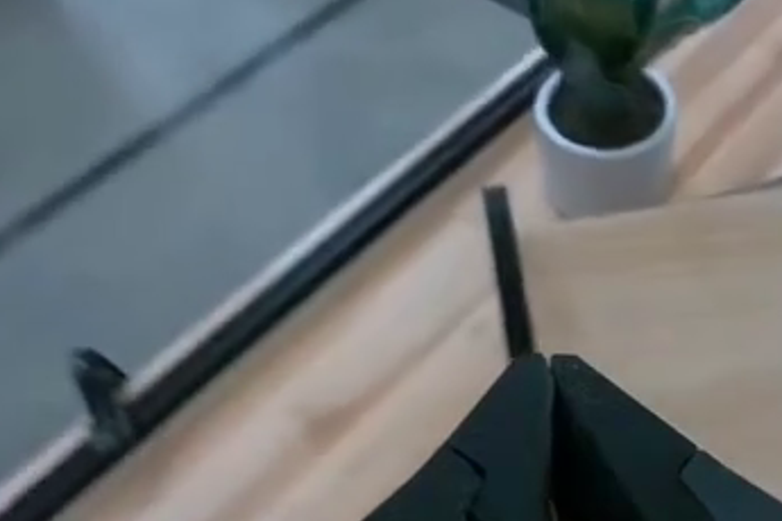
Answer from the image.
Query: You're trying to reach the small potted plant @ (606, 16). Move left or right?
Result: Right.
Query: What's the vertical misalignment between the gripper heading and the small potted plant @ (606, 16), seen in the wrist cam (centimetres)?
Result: 4.6 centimetres up.
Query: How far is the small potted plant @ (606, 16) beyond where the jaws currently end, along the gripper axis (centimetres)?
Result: Roughly 29.8 centimetres.
